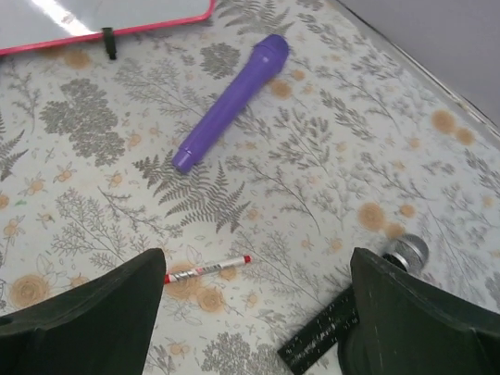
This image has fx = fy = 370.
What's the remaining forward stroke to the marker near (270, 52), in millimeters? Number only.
393

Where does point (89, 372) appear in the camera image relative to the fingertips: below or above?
below

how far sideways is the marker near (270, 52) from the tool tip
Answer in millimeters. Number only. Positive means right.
+12

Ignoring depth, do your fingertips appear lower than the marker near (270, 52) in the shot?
yes

